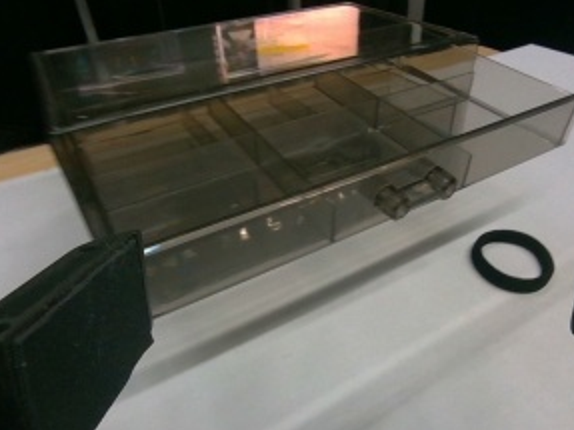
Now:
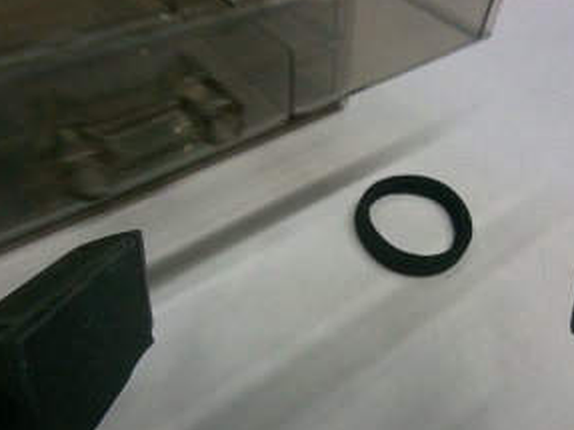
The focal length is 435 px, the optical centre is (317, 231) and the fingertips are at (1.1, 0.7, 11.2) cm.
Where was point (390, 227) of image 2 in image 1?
[498, 261]
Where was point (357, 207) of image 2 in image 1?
[472, 249]
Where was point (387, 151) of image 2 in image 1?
[485, 214]
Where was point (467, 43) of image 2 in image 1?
[551, 148]
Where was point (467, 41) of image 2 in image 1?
[551, 147]
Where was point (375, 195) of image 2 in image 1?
[483, 242]
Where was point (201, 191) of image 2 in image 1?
[361, 236]
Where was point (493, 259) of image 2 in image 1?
[569, 285]
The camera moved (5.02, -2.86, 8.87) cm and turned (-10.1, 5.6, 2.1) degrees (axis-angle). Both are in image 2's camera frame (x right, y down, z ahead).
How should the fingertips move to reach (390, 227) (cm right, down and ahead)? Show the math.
Match in image 1: (498, 261)
Lens distortion: small
Without the rotation = (498, 261) rotated by (10.1, -5.6, -2.1) degrees = (450, 179)
Shift in x = 450 - 390 = 60 px
Pixels from centre = 450 - 317 = 133 px
Depth = (focal length * move right - pixels from centre * move ahead) / shift = (435 * 5.02 - 133 * 8.87) / 60 = (2183.7 - 1179.71) / 60 = 1003.99 / 60 = 16.7 cm
Right of the camera = (x - centre x) * depth / focal length = (390 - 317) * 16.7 / 435 = 2.8 cm
Down from the camera = (y - centre y) * depth / focal length = (227 - 231) * 16.7 / 435 = -0.2 cm
From the fingertips = (right, down, depth) - fingertips = (2.8, -0.2, 16.7) - (1.1, 0.7, 11.2) = (1.7, -0.9, 5.5) cm
Between the fingers? no
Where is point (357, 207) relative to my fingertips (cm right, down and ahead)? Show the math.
Match in image 1: (472, 249)
Lens distortion: small
Without the rotation = (472, 249) rotated by (10.1, -5.6, -2.1) degrees = (426, 168)
Shift in x = 426 - 357 = 69 px
Pixels from centre = 426 - 317 = 109 px
Depth = (focal length * move right - pixels from centre * move ahead) / shift = (435 * 5.02 - 109 * 8.87) / 69 = (2183.7 - 966.83) / 69 = 1216.87 / 69 = 17.6 cm
Right of the camera = (x - centre x) * depth / focal length = (357 - 317) * 17.6 / 435 = 1.6 cm
Down from the camera = (y - centre y) * depth / focal length = (207 - 231) * 17.6 / 435 = -1.0 cm
From the fingertips = (right, down, depth) - fingertips = (1.6, -1.0, 17.6) - (1.1, 0.7, 11.2) = (0.5, -1.7, 6.4) cm
Between the fingers? no
